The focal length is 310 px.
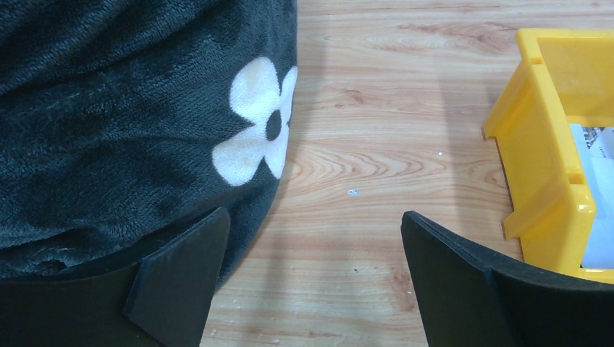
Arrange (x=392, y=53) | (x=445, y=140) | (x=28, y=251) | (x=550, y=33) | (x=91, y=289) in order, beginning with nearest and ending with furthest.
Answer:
(x=91, y=289) → (x=28, y=251) → (x=550, y=33) → (x=445, y=140) → (x=392, y=53)

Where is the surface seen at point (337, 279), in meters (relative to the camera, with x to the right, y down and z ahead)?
(0.017, 0.071, 0.216)

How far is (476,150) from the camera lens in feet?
0.86

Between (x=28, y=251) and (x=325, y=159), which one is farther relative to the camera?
(x=325, y=159)

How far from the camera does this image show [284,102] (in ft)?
0.73

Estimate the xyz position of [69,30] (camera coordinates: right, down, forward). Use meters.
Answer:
(-0.082, -0.049, 0.104)

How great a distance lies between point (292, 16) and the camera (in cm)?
21.5

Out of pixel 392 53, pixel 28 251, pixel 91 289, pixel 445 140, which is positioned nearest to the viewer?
pixel 91 289

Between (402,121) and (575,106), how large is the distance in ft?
0.44

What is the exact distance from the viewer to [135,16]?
0.383ft

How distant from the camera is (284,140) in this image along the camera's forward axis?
0.781 ft

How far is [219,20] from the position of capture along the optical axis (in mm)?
146

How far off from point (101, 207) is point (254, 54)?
11.1 centimetres

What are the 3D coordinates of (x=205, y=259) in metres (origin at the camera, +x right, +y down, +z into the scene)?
(-0.044, 0.035, 0.130)

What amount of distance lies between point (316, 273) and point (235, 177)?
0.289ft

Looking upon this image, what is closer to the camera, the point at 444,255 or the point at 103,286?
the point at 103,286

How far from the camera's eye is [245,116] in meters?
0.18

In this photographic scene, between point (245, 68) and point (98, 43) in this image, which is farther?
point (245, 68)

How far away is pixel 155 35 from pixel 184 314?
109mm

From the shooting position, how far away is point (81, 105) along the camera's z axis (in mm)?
122

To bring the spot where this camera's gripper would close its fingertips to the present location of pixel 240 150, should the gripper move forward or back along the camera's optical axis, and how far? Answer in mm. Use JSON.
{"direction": "forward", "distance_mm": 42}

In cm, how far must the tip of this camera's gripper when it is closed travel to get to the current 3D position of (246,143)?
7.1

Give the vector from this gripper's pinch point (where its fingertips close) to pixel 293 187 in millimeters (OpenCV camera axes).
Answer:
(-15, -10, 108)

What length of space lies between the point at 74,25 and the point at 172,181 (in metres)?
0.08

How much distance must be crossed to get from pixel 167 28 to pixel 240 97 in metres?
0.06

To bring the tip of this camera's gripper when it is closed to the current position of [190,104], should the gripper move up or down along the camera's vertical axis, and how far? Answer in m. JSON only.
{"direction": "up", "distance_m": 0.054}

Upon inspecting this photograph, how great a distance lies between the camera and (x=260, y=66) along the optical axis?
184mm
